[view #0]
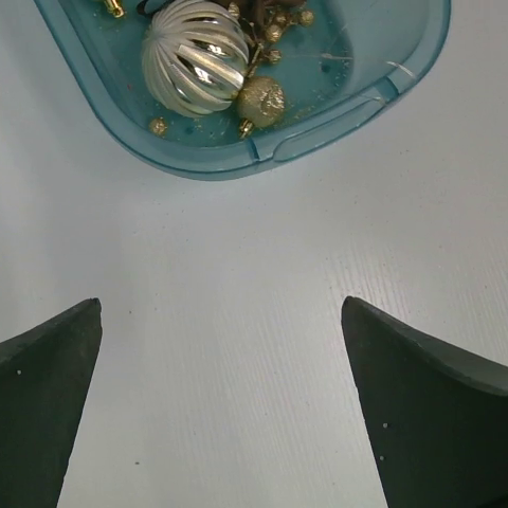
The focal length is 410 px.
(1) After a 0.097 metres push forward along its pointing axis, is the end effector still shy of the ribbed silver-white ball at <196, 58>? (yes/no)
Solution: yes
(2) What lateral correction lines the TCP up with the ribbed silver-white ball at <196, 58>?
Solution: 0.017 metres left
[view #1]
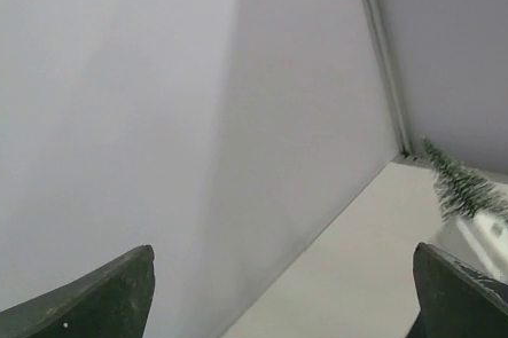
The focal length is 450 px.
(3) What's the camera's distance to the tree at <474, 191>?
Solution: 0.473 metres
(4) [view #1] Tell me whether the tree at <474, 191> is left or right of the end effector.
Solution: right
